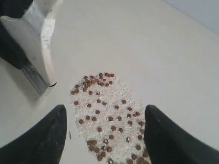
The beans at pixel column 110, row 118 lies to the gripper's right.
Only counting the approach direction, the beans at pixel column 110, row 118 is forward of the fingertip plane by 7 in.
